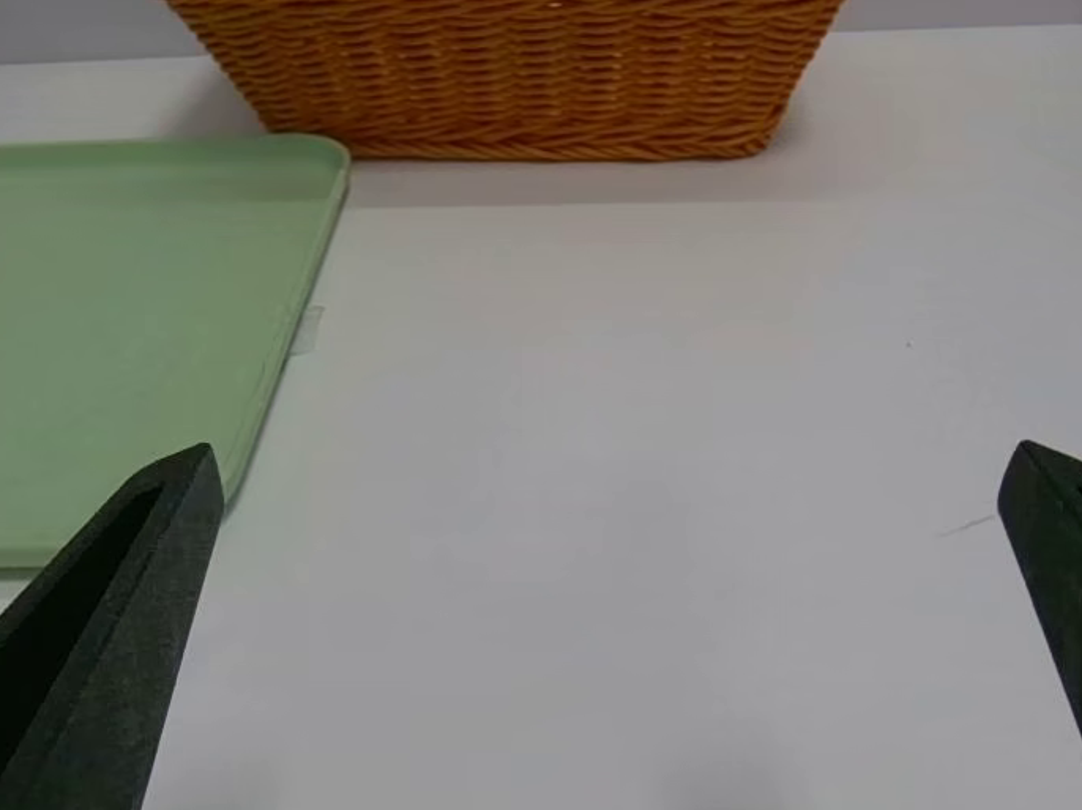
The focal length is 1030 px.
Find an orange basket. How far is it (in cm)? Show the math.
Location: (511, 55)
Opposite edges: (212, 54), (814, 54)
Size in the image = 814 − 212 = 602 px
Actual size ≈ 24.0 cm
Depth = focal length × actual size ÷ size in the image = 1030 × 24.0 ÷ 602 = 41.1 cm
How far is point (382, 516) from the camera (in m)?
0.278
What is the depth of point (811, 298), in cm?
35.2
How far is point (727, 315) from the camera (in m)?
0.345
